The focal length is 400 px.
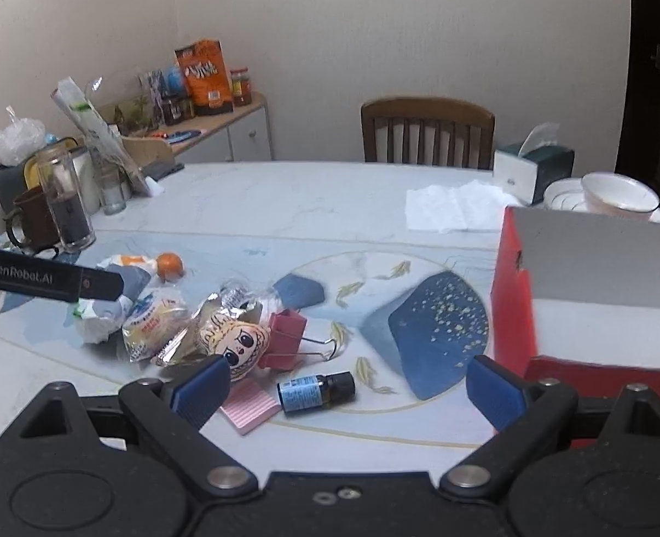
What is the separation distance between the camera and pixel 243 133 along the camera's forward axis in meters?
1.26

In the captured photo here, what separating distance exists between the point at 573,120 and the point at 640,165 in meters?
2.01

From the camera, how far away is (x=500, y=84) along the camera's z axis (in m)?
1.17

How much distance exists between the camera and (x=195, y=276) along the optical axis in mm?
509

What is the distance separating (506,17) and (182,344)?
130.9 cm

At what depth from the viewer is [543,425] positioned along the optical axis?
0.07 meters

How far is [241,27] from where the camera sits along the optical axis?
1.27 meters

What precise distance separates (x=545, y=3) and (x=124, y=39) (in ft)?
4.48

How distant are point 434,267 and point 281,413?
10.25 inches

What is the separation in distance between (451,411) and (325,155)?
1.29 metres

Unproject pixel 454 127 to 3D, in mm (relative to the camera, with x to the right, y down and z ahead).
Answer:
(406, -462, 1245)

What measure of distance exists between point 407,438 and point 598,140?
1364 mm

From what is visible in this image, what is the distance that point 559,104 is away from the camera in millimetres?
1144

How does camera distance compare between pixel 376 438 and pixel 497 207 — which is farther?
pixel 497 207

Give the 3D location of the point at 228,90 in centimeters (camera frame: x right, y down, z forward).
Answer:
(-34.0, -58.4, 122.9)

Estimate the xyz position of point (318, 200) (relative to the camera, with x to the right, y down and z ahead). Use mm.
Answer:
(-19, -111, 669)

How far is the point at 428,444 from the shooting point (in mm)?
284

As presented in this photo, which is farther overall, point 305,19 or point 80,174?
point 305,19

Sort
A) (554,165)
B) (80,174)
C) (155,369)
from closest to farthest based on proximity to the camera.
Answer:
(155,369)
(554,165)
(80,174)

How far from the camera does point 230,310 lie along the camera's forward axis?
360mm

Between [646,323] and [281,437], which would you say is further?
[646,323]

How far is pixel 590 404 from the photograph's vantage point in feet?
0.27

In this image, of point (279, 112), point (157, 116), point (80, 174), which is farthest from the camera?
point (279, 112)
